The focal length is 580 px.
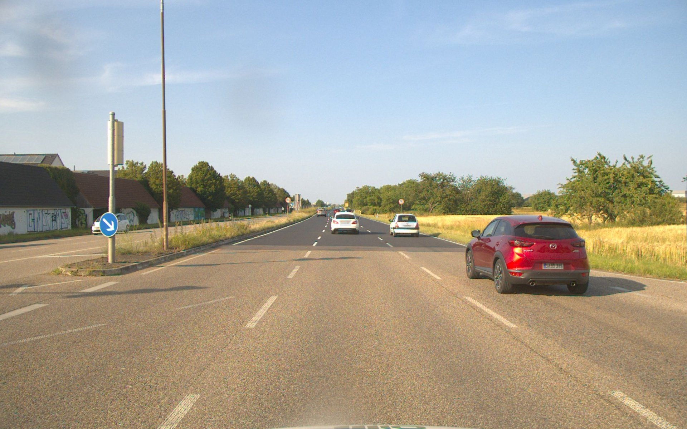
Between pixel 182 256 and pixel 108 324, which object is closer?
pixel 108 324

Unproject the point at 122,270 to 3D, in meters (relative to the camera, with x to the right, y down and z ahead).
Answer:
(-5.53, 1.39, 14.08)

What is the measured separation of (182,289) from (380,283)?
4.22 m

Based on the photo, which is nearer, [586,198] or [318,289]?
[318,289]

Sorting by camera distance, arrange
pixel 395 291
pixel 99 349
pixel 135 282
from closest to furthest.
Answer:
pixel 99 349 < pixel 395 291 < pixel 135 282

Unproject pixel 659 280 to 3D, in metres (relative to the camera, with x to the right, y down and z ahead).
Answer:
(7.48, 1.61, 13.94)

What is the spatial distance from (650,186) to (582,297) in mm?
34163

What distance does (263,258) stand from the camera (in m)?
18.8

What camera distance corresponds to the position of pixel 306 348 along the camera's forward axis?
22.2 feet

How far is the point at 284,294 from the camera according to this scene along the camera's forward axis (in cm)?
1085

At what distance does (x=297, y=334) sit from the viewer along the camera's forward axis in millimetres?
7426

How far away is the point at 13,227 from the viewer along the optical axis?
5153 cm

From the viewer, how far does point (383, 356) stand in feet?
20.3

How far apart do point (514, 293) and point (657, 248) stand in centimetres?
1066

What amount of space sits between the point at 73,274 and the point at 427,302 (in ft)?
27.2

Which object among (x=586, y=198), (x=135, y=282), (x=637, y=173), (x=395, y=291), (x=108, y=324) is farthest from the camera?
(x=637, y=173)

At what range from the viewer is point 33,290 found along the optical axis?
11206 mm

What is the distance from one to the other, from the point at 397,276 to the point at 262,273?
3.38 meters

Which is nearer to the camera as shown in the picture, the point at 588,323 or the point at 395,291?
the point at 588,323

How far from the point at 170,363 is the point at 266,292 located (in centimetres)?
523

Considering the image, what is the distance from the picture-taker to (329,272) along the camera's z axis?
1485cm

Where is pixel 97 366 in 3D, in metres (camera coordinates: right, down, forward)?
(-2.51, 1.48, 5.75)

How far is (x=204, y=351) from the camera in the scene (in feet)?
20.9
